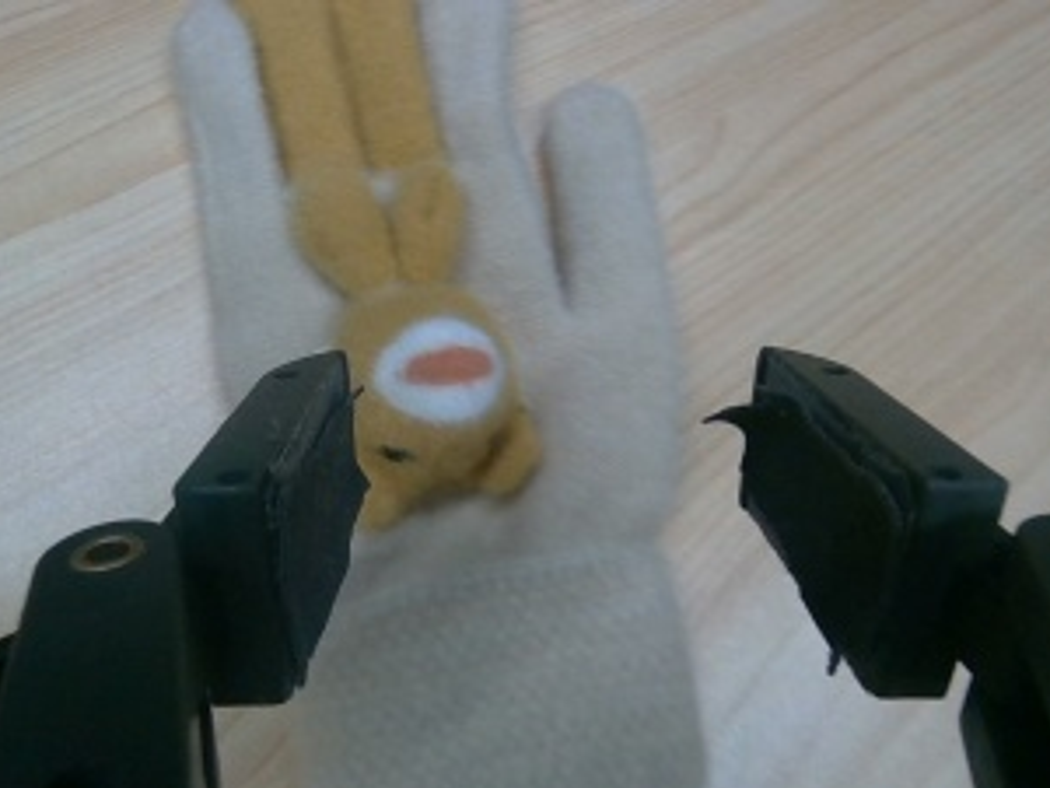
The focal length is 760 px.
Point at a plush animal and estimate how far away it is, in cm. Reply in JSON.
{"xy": [446, 432], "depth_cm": 13.5}
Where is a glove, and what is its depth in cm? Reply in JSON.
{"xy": [498, 723], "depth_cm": 13.1}
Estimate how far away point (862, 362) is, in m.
0.182
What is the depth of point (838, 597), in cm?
8.5
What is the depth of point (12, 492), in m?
0.148
